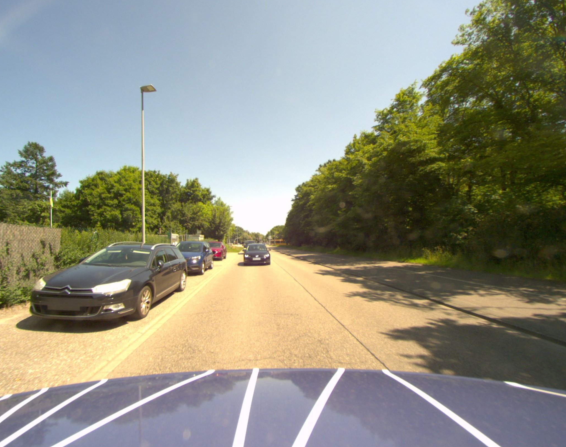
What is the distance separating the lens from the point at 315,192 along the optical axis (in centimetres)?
4539

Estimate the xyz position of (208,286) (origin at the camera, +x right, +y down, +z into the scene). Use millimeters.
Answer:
(-2872, 2398, 9099)

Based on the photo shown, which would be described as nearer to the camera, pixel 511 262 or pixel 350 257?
pixel 511 262

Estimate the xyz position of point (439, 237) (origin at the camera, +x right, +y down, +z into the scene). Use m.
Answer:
(10.10, 0.97, 17.80)

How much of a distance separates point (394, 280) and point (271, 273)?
5.39m

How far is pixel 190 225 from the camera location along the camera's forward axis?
138 feet

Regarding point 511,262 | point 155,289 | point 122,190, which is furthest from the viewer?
point 122,190

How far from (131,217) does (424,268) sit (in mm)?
34020

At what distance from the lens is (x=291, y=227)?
201ft

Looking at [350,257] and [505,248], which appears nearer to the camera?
[505,248]

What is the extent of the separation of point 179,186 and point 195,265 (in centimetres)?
3457

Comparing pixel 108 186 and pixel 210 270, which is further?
pixel 108 186

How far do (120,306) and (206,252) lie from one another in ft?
26.7

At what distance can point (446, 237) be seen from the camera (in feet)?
58.1

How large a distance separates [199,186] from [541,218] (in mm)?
45218

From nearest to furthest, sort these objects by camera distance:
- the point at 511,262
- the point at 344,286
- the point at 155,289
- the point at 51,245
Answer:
the point at 155,289
the point at 51,245
the point at 344,286
the point at 511,262

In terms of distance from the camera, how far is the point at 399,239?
929 inches

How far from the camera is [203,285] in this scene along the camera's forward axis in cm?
930

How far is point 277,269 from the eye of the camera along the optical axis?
14174mm

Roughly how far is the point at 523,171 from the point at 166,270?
12135mm

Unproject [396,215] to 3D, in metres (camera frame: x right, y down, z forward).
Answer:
(10.44, -0.67, 25.28)

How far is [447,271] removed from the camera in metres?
12.2

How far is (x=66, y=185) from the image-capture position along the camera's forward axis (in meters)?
44.1
